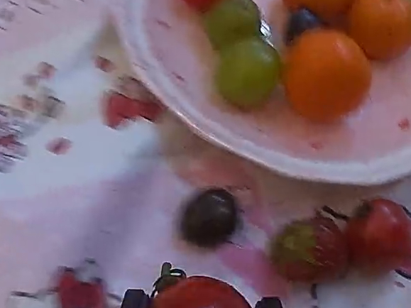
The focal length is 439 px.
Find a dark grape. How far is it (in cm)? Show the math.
Position in the image: (209, 215)
Edge pixels: (177, 217), (240, 217)
Span in the image = 240 − 177 = 63 px
Physical span ≈ 2.5 cm
Distance from the camera = focal length × physical span ÷ span in the image = 439 × 2.5 ÷ 63 = 17.4 cm
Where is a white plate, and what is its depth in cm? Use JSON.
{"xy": [339, 168], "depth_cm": 18.1}
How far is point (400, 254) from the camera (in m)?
0.170
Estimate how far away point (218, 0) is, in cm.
21.3
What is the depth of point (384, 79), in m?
0.229
